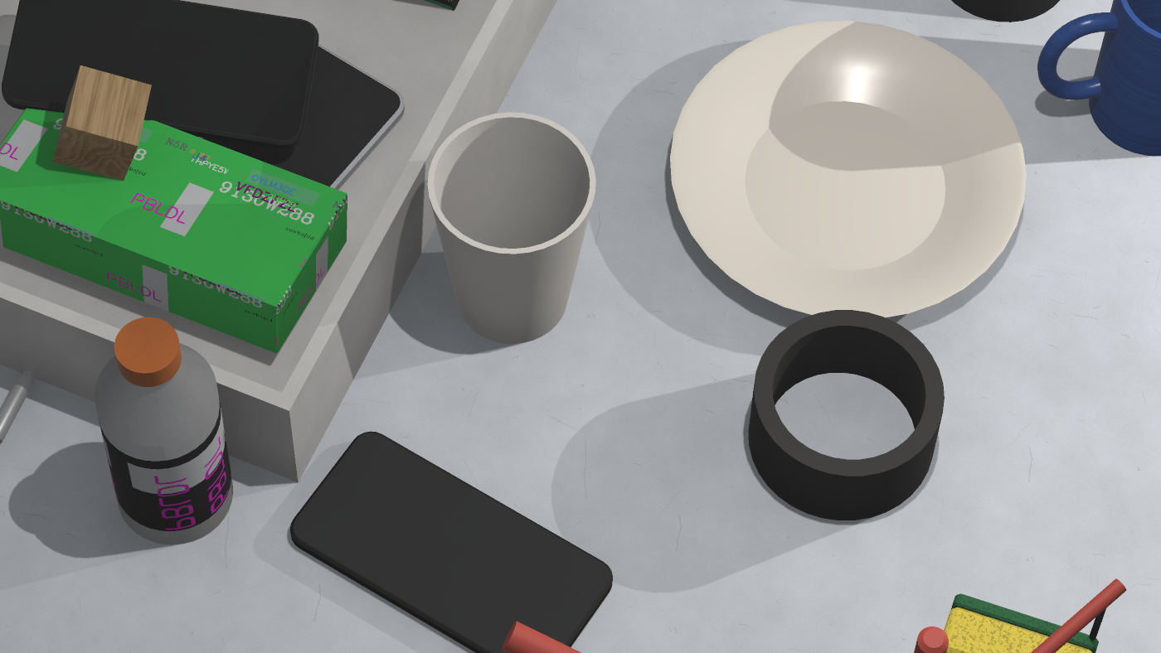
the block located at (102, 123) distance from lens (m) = 1.7
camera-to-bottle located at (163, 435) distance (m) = 1.6
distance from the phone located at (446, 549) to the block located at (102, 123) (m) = 0.3
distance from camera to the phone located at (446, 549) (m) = 1.7
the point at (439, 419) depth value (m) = 1.7
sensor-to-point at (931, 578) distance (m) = 1.7
